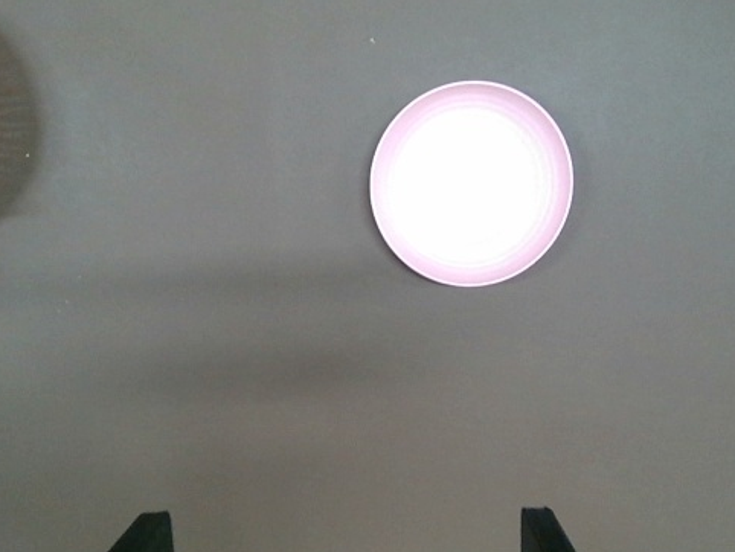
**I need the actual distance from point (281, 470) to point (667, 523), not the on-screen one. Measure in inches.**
17.3

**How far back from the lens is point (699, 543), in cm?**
64.0

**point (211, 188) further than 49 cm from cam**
Yep.

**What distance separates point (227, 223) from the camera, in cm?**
62.2

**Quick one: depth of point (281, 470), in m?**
0.662

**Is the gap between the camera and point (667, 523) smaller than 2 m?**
Yep.

